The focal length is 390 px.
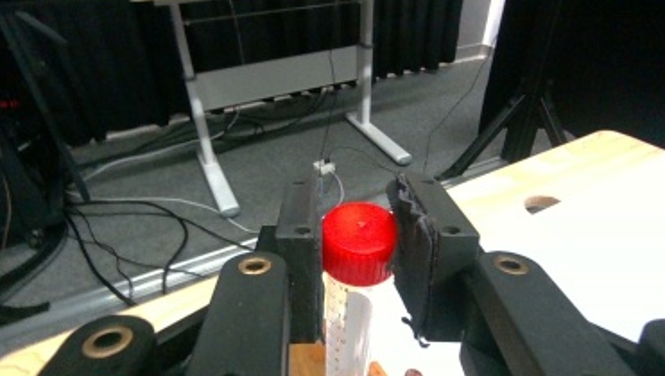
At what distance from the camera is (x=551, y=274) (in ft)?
1.12

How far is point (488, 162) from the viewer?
5.287 ft

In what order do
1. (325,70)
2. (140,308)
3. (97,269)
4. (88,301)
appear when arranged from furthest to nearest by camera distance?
(325,70) > (97,269) > (88,301) > (140,308)

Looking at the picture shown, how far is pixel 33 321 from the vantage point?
104.0cm

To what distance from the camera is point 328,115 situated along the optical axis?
6.683 feet

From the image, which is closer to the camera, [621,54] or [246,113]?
[621,54]

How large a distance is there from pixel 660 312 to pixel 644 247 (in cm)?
7.8

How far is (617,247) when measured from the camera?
367 millimetres

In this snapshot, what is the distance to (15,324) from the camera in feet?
3.38

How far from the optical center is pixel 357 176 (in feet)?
5.13

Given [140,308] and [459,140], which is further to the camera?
[459,140]

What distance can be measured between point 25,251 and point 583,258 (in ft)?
4.99

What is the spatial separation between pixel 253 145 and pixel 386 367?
161.7cm

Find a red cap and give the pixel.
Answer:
[357, 244]

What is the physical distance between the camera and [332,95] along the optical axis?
2.23m

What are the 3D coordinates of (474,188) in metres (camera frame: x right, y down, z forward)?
(0.173, 0.001, 0.480)

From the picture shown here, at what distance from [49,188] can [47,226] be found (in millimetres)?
139

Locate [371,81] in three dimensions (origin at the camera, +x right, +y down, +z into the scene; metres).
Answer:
(0.236, -0.644, 2.365)
